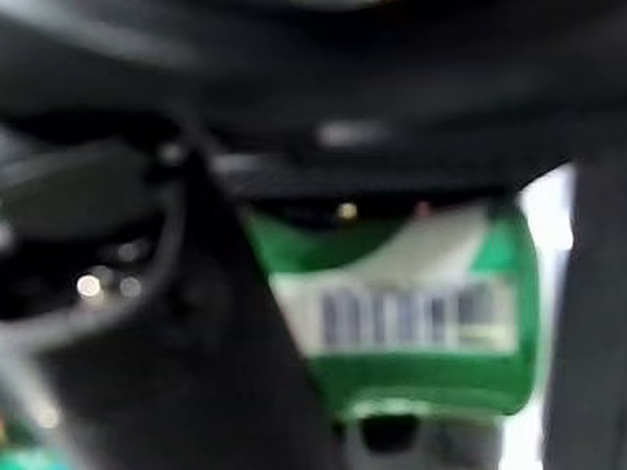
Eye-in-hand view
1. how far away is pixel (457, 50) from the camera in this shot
0.052 meters.
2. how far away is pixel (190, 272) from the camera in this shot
0.059 meters.
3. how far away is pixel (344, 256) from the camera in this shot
0.093 meters.
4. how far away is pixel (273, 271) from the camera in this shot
0.095 meters.
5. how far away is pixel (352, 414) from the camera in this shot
0.085 meters.
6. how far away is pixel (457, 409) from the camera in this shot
0.083 meters.
